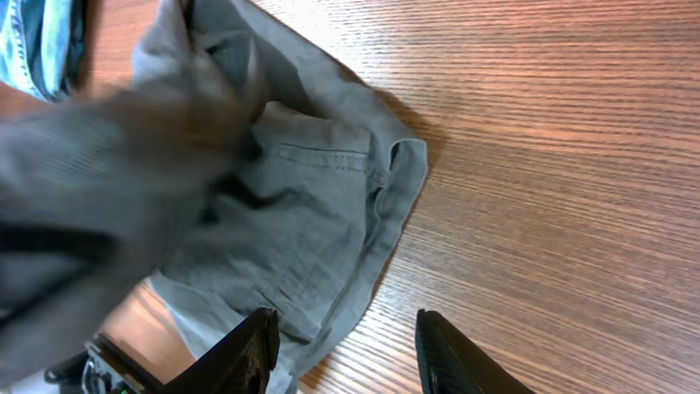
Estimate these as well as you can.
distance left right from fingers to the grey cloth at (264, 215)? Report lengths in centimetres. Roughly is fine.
7 cm left
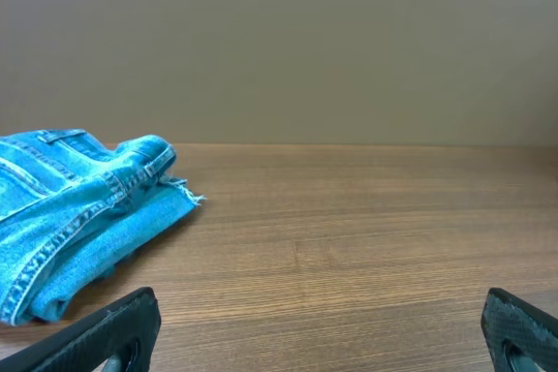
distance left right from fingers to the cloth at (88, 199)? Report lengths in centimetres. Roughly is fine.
23 cm left
